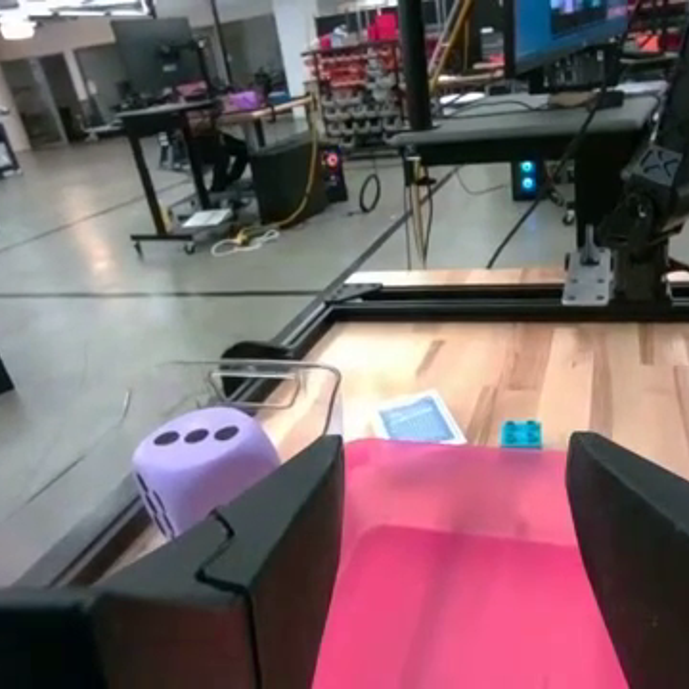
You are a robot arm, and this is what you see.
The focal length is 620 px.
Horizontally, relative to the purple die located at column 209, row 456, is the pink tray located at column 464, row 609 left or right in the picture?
right
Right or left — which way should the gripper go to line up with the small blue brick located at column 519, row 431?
right
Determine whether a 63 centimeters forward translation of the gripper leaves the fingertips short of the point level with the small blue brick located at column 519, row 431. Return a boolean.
false
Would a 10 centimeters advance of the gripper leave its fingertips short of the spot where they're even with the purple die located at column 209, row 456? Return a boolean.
true
